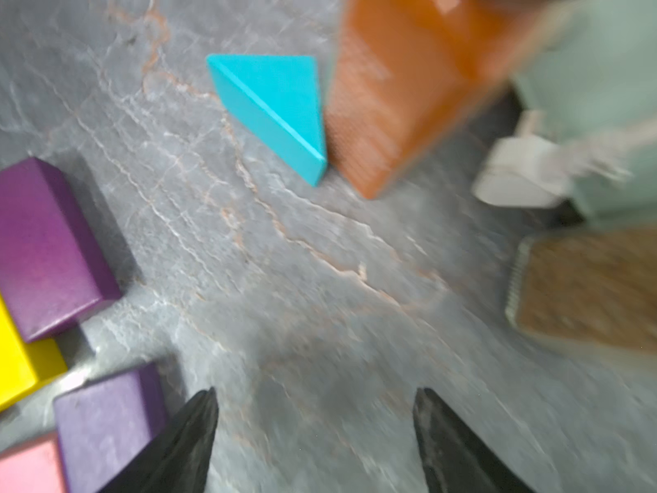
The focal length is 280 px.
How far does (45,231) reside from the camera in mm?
97

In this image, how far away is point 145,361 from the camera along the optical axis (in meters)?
0.110

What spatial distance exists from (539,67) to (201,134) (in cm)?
15.4

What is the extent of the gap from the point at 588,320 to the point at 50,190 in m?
0.205

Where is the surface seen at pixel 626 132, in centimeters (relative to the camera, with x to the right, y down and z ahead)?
(8.9, -3.2, 8.7)

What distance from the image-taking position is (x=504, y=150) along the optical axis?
120 millimetres

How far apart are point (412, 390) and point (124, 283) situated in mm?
134

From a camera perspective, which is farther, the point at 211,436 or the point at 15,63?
the point at 15,63

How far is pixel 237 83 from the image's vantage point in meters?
0.102

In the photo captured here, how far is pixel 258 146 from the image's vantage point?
0.426ft

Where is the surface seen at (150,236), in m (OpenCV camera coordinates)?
(-0.078, -0.004, 0.116)

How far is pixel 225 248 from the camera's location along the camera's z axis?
0.398 feet

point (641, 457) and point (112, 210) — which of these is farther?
point (641, 457)

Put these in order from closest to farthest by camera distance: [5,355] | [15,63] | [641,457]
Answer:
[5,355] → [15,63] → [641,457]

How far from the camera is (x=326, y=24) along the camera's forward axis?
144 mm

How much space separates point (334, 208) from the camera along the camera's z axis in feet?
0.436

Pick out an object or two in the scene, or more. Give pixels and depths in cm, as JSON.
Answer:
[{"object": "triangle", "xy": [271, 110], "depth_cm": 10.2}, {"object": "orange spice jar", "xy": [399, 94], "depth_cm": 7.1}]

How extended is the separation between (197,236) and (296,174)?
52 millimetres
